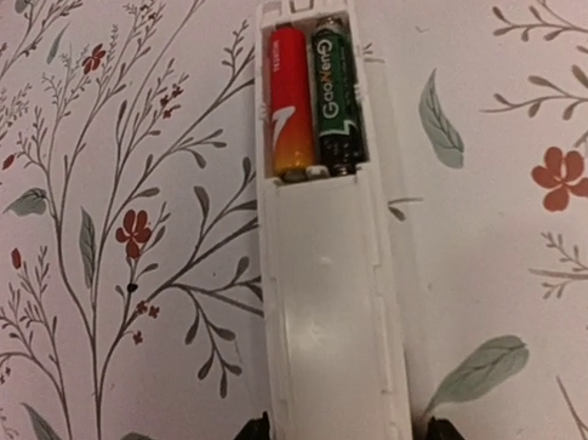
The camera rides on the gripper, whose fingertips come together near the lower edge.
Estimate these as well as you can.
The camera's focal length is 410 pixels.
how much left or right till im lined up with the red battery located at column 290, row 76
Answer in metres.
left 0.015 metres
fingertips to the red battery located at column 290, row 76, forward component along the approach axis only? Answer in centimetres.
~4.6 centimetres
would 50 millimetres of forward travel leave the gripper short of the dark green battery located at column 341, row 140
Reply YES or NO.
NO
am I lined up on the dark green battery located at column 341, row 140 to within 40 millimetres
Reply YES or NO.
NO
